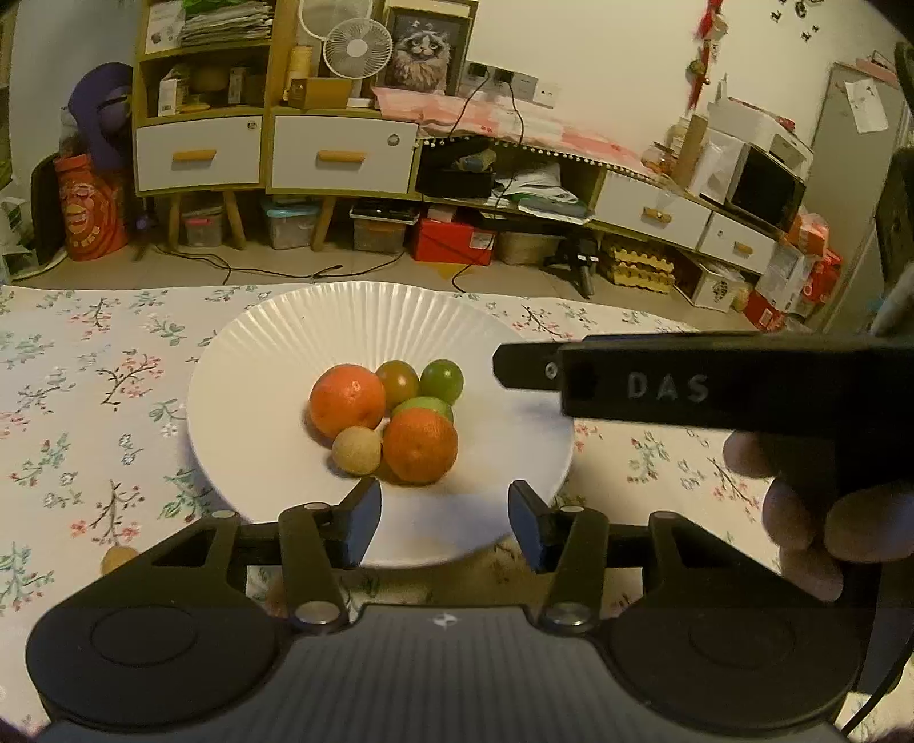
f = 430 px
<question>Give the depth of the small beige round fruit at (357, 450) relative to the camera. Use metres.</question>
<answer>0.200</answer>
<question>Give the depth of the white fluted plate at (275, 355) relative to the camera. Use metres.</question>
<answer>0.247</answer>
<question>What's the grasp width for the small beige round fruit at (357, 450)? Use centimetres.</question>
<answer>2.5</answer>
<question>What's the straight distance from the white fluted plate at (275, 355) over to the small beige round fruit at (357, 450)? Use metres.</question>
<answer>0.092</answer>
